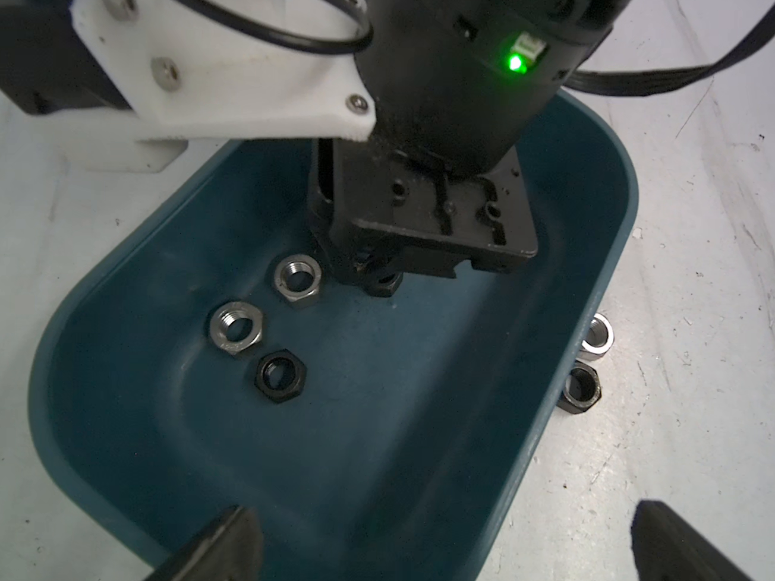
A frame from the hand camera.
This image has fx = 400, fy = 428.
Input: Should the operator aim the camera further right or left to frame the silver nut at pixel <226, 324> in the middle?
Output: Left
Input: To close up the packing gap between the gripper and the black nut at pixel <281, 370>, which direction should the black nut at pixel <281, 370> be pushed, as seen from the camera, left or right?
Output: Right
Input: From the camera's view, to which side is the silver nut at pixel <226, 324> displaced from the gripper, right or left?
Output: Left
